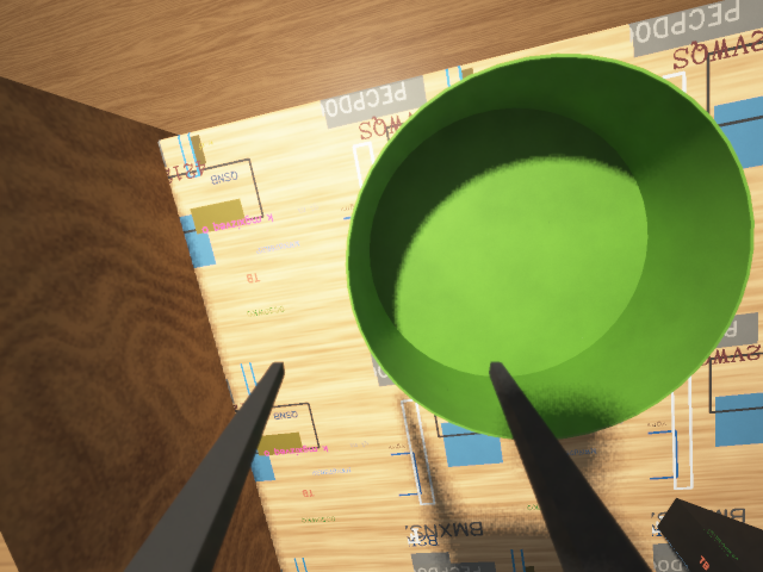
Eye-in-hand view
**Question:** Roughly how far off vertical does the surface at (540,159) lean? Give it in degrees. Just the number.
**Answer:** 90

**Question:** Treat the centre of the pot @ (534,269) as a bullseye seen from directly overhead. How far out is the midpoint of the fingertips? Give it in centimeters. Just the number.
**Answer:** 7.8

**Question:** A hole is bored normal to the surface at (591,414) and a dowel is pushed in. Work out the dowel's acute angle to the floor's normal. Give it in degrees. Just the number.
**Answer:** 90

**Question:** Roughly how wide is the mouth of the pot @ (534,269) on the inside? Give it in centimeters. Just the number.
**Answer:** 19.7

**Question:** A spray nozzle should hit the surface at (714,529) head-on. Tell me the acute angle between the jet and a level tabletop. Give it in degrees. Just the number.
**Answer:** 0

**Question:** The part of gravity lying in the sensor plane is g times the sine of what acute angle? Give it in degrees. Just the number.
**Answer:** 14

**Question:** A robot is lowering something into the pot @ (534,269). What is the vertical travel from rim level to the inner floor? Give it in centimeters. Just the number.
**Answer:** 7.6

